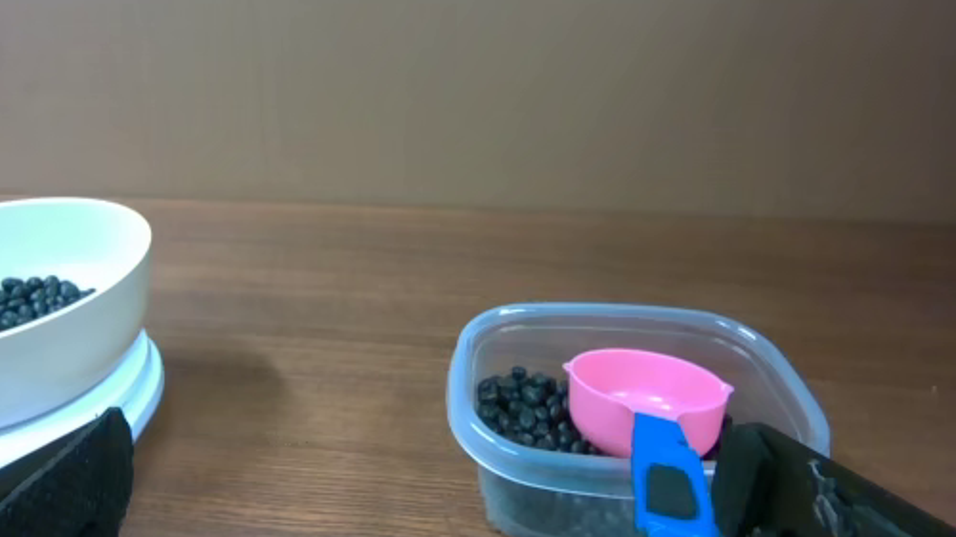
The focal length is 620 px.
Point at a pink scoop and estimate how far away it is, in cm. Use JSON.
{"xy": [628, 381], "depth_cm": 31.7}
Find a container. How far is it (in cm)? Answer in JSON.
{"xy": [557, 494], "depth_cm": 25.2}
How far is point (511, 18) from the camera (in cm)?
55.4
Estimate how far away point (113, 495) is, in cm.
9.0
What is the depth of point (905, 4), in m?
0.522
